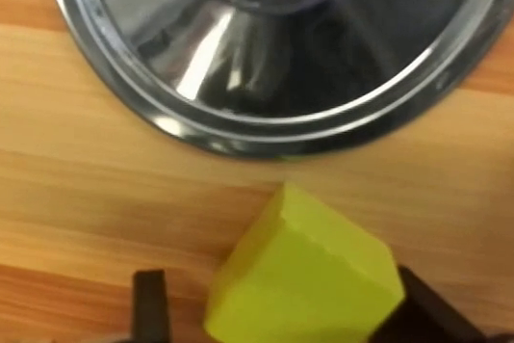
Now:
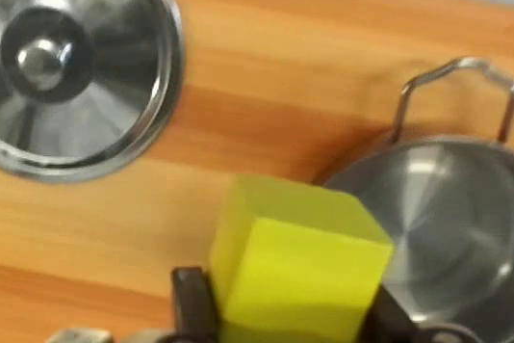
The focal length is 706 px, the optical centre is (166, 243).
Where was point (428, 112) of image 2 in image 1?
out of view
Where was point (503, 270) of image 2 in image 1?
out of view
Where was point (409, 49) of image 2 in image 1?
out of view
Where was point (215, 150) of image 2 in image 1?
out of view
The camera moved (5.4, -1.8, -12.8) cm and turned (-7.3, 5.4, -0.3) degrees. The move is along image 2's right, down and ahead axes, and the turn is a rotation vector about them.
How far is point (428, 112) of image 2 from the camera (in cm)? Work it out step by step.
Same point in image 1: out of view, so can't triangulate
Estimated depth ≈ 26.2 cm
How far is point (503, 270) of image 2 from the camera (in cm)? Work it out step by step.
Same point in image 1: out of view, so can't triangulate
Estimated depth ≈ 27.8 cm
